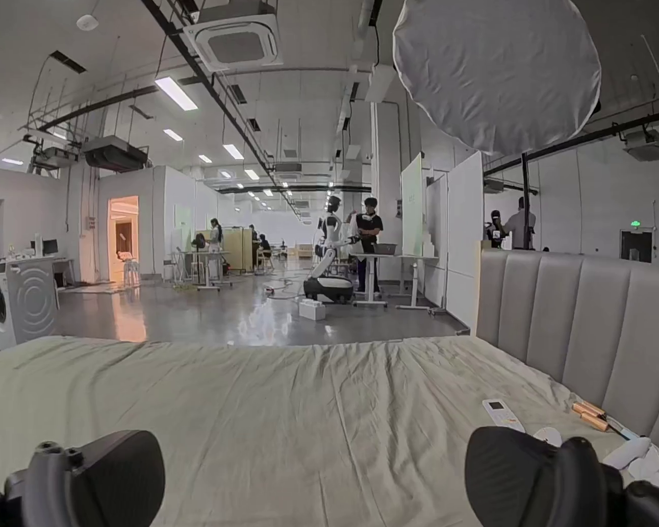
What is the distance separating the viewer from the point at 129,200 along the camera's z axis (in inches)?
246.66

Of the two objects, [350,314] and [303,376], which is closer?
[303,376]

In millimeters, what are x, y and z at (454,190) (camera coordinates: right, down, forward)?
(1438, -863, 3107)

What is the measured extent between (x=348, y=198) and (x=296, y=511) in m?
7.33

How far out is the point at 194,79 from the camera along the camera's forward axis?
3.82 m

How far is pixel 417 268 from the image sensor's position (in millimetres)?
4509

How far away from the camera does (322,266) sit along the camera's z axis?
4059mm

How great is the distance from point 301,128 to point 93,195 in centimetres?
583.4

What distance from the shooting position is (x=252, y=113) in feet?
22.64

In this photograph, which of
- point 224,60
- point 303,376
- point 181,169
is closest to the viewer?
point 303,376

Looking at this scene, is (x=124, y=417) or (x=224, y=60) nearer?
(x=124, y=417)

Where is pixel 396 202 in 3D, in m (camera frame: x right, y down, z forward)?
(1.375, -1.261, 5.812)

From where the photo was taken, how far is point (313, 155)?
25.612 feet

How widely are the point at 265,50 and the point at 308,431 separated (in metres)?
3.83

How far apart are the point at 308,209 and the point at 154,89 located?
4.58 m

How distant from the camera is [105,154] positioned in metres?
5.07

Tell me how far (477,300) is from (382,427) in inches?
28.95

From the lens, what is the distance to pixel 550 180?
6.79m

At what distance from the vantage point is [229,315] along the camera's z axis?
11.334ft

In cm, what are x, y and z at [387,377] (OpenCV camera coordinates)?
(15.5, 29.5, 71.0)

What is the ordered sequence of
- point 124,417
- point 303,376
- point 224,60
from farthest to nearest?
point 224,60
point 303,376
point 124,417

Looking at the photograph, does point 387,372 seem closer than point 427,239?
Yes

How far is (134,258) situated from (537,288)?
25.775 feet
